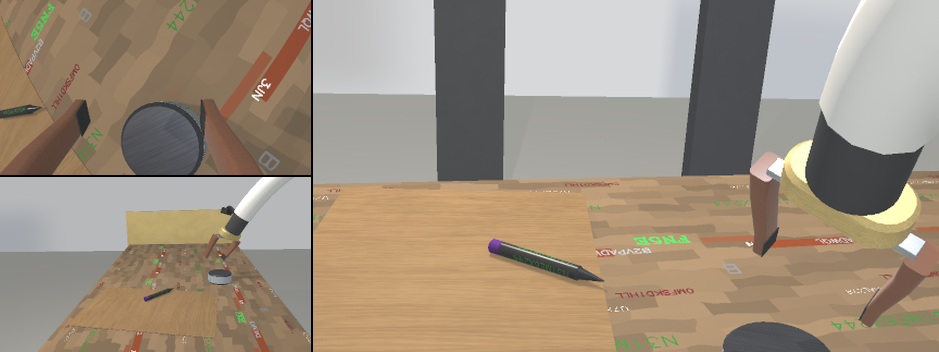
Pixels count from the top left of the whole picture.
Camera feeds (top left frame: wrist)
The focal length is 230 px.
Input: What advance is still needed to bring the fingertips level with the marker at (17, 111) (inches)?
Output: 4.2 in.
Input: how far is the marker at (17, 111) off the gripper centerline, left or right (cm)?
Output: Left by 22.0 cm.
